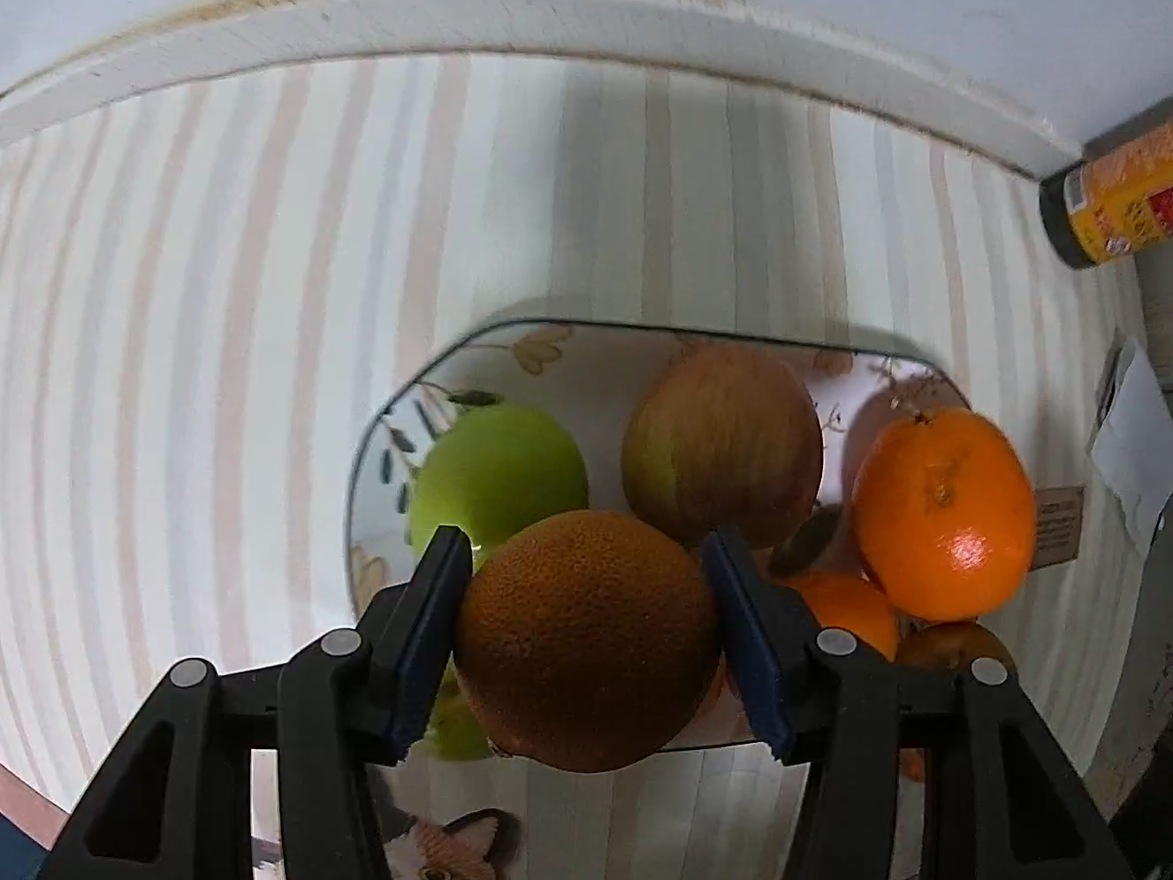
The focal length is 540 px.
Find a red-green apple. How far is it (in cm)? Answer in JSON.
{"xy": [722, 445], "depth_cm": 14.4}
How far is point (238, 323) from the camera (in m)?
0.197
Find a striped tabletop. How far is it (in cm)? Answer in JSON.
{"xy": [139, 370], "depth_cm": 18.9}
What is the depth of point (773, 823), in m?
0.202
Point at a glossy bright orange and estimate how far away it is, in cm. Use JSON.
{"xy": [943, 511], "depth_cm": 14.9}
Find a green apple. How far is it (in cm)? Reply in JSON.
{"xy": [501, 471], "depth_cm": 14.7}
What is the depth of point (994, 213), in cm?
24.5
